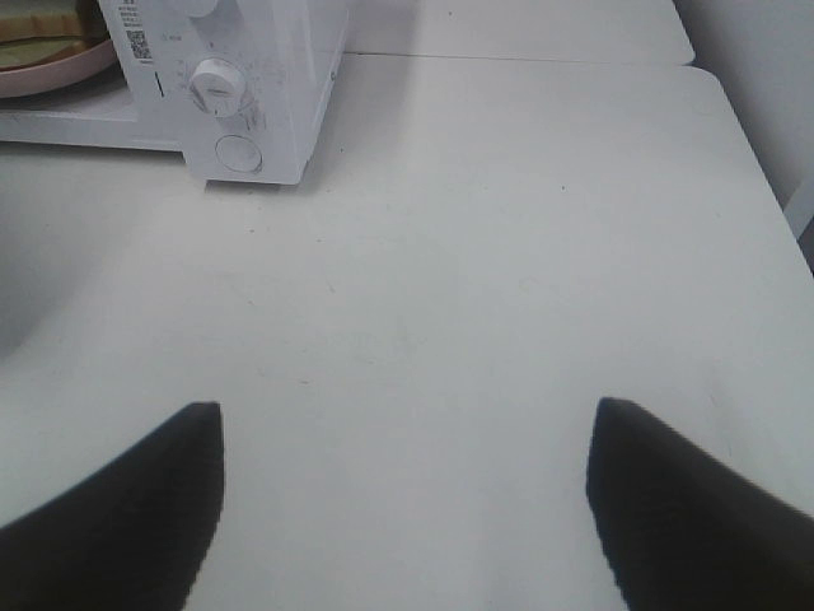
Q: Is the round button at [238, 153]'s width under 2.2 cm?
A: No.
Q: Straight-line distance, the round button at [238, 153] to the plate at [27, 82]?
A: The Euclidean distance from the round button at [238, 153] to the plate at [27, 82] measures 18.3 cm.
